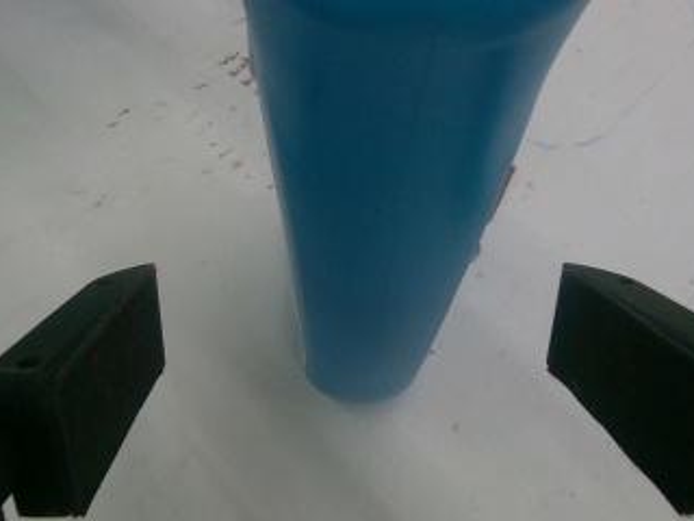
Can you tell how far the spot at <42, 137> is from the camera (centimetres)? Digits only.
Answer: 29.7
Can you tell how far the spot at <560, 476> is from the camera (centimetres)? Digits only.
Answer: 20.3
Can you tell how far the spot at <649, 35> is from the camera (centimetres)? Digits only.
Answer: 36.1
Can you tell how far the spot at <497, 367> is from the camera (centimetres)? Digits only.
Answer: 22.6
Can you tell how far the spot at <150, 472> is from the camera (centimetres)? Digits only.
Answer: 19.9
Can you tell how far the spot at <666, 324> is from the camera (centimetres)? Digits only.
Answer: 7.7
